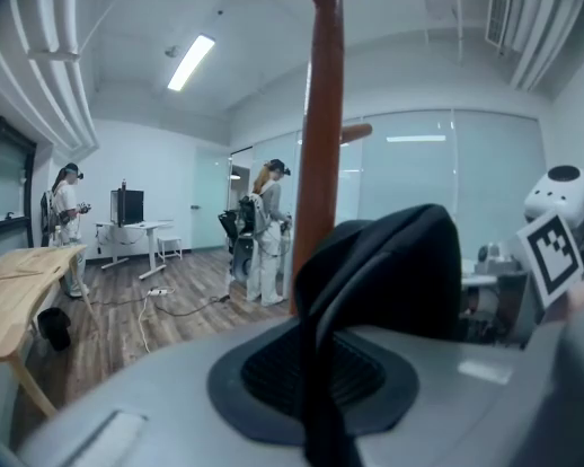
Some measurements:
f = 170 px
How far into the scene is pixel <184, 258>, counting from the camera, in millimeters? 3261 mm
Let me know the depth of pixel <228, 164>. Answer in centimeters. 400.1 cm
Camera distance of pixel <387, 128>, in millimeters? 1768 mm
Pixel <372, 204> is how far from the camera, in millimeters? 1974 mm
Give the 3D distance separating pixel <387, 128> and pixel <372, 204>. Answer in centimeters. 102.4 cm
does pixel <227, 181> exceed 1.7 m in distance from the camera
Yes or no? yes
